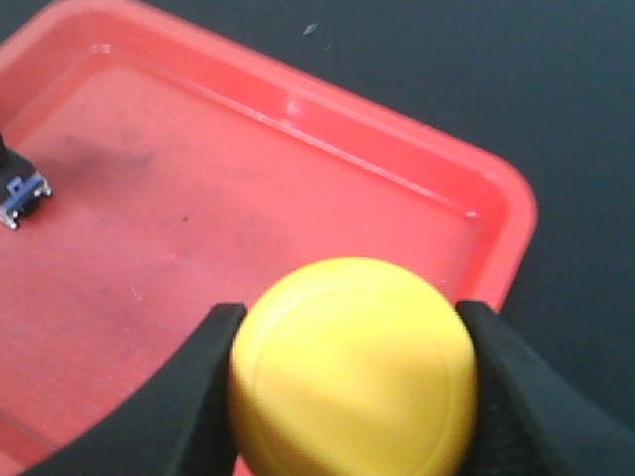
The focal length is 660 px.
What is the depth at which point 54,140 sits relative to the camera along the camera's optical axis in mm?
418

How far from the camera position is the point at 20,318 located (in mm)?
361

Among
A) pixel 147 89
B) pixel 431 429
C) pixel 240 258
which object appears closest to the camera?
pixel 431 429

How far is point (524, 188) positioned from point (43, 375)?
26.7cm

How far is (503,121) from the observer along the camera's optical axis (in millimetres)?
429

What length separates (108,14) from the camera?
0.43m

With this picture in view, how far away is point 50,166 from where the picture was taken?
408mm

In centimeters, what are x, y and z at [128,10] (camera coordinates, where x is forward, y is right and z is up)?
(43.3, -12.3, 14.9)

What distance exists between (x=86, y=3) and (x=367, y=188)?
223mm

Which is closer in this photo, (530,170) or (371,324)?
(371,324)

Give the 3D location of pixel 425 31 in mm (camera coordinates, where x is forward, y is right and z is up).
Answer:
(469, 78, 149)

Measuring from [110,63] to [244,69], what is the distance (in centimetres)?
10.1

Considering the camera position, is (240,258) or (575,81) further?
(575,81)

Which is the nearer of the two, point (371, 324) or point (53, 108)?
point (371, 324)

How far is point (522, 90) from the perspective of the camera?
0.44 m

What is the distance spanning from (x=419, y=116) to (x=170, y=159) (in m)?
0.16

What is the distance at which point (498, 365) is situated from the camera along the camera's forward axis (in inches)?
3.70

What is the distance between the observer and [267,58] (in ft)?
1.35

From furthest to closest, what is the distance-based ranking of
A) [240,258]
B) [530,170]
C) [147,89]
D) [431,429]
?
1. [147,89]
2. [530,170]
3. [240,258]
4. [431,429]

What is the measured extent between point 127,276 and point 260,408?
0.976 feet

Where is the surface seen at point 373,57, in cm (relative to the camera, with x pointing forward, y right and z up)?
(45.6, 3.9, 12.6)

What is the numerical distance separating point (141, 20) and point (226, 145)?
0.332ft

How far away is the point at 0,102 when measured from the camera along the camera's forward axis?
414 mm
